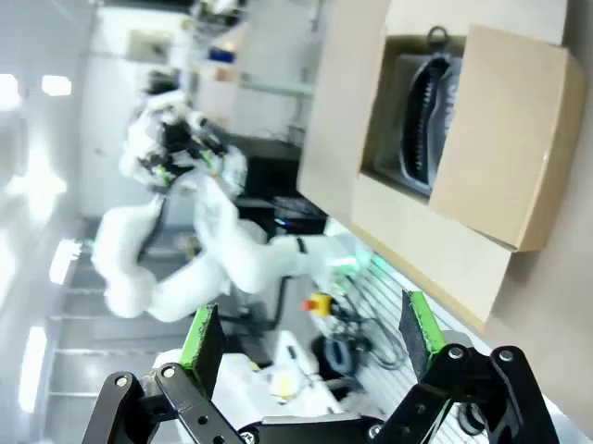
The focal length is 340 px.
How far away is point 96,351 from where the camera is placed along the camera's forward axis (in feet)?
10.122

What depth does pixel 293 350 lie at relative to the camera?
113.3cm

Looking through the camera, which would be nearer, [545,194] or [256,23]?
[545,194]

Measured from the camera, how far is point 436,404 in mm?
79

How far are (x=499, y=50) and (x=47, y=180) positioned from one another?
399.0 cm

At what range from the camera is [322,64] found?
2.945 ft

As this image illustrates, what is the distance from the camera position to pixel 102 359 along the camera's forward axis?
3.034 meters

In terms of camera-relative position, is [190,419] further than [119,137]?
No

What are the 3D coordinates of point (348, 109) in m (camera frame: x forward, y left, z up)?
(0.799, -0.129, 0.299)

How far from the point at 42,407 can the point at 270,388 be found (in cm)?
273.5

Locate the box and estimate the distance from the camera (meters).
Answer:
(482, 139), 0.366 meters

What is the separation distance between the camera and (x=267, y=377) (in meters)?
1.144

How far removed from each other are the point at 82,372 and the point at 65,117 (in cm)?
311.0

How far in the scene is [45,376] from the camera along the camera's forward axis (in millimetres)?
2417

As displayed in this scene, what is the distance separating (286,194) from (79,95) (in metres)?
4.143

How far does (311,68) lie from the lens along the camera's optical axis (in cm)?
250.9

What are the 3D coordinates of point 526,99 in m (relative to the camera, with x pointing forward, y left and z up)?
(0.303, -0.263, 0.149)

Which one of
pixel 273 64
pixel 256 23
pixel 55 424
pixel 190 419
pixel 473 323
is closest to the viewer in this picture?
pixel 190 419
